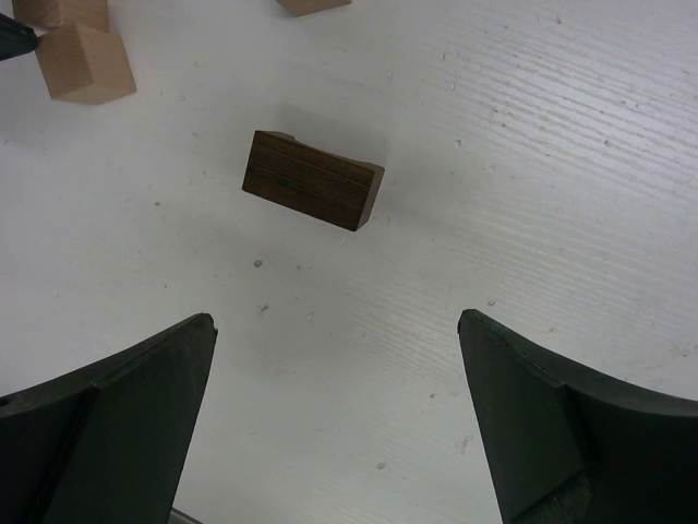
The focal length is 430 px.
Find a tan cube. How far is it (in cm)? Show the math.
Location: (83, 60)
Opposite edges: (44, 78), (124, 51)
Span in the image = √((124 - 44)² + (78 - 51)²) = 84 px
Real span ≈ 4.1 cm
Distance = focal length · real span / span in the image = 430 · 4.1 / 84 = 21.0 cm
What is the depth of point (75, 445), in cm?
7.5
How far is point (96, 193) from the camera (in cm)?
26.1
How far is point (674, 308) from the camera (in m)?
0.20
